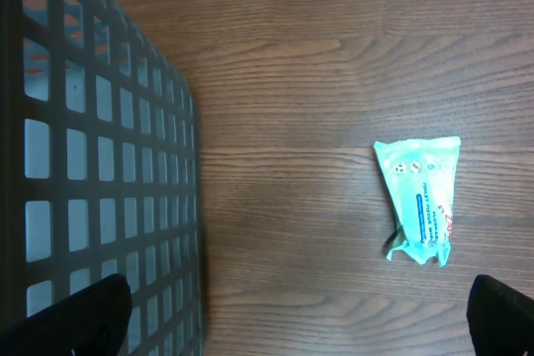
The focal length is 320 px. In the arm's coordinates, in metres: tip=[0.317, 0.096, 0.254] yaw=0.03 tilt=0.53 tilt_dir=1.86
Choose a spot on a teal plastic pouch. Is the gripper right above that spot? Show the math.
Teal plastic pouch: at (416, 161)
Where the gripper would land: (328, 224)
Gap right in the picture ≈ 0.090 m
Gap up in the picture ≈ 0.066 m
Picture right, in the arm's axes = (cos(yaw), sin(yaw)) = (cos(0.03), sin(0.03)) = (1.000, 0.030)
Picture up, in the arm's axes = (-sin(yaw), cos(yaw)) = (-0.030, 1.000)
Move = gap right * picture right + gap up * picture up = 0.090 * (1.000, 0.030) + 0.066 * (-0.030, 1.000) = (0.088, 0.069) m
Target = tip + move = (0.317, 0.096) + (0.088, 0.069) = (0.405, 0.165) m
Distance to move = sqrt(0.088^2 + 0.069^2) = 0.112 m
Lined up (within 0.02 m)? 0.112 >= 0.02, so no
